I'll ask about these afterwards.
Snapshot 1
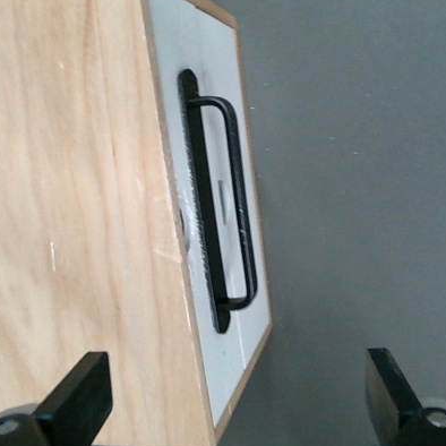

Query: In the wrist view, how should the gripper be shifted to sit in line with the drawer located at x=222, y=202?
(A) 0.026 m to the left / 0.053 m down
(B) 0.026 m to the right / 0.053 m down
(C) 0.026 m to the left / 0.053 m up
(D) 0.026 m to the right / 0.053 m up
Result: C
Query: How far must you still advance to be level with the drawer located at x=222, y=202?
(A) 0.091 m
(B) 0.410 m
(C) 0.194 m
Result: C
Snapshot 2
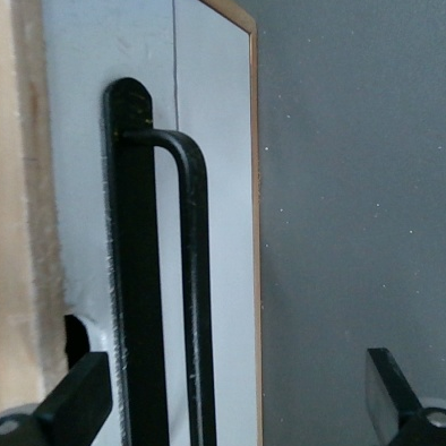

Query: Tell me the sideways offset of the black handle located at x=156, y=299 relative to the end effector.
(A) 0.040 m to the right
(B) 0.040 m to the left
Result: B
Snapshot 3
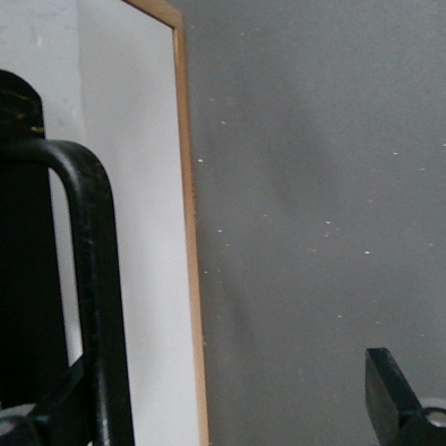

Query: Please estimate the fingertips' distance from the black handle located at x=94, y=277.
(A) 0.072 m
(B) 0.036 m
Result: A
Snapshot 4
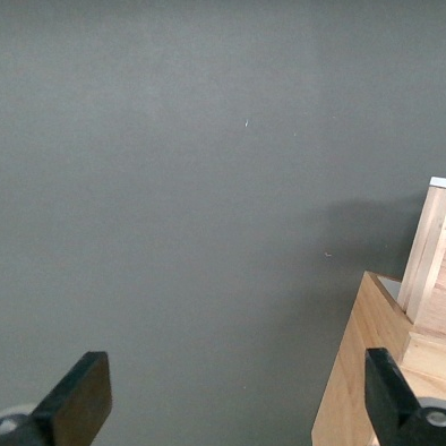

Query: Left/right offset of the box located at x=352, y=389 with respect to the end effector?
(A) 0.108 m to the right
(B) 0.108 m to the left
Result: A
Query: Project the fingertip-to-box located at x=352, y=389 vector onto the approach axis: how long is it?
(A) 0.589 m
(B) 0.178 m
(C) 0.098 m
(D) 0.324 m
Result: D
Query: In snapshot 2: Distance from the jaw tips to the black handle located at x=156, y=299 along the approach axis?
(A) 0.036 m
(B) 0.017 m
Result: A
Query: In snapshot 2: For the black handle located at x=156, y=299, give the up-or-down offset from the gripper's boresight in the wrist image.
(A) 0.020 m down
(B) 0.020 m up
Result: B
